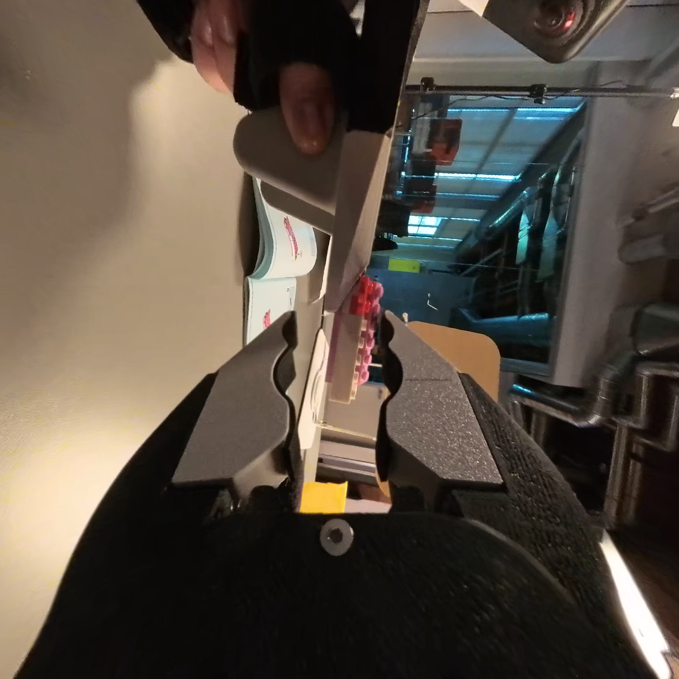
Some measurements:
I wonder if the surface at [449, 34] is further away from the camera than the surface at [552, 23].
Yes
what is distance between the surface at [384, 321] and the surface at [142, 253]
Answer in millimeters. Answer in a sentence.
The surface at [142, 253] lies at a distance from the surface at [384, 321] of about 124 mm.
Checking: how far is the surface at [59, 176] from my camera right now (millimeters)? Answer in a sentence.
The surface at [59, 176] sits 104 mm from the camera.
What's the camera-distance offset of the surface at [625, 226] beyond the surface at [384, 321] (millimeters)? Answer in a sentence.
Relative to the camera, the surface at [625, 226] is deeper than the surface at [384, 321] by 2415 mm.
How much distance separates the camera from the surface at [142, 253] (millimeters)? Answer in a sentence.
The range from the camera to the surface at [142, 253] is 142 mm.
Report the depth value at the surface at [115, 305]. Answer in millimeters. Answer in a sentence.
The picture puts the surface at [115, 305] at a depth of 132 mm.
